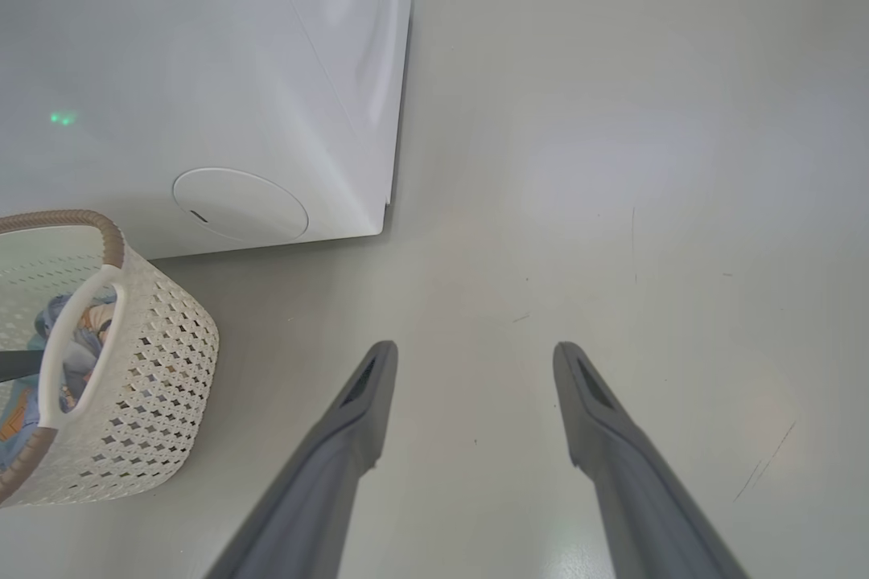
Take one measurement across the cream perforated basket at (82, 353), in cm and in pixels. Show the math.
Real size ≈ 20.8 cm
Endpoints: (82, 211), (82, 501)
Size in the image = 501 - 211 = 290 px
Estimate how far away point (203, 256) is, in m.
0.429
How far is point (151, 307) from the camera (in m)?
0.298
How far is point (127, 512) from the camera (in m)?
0.321
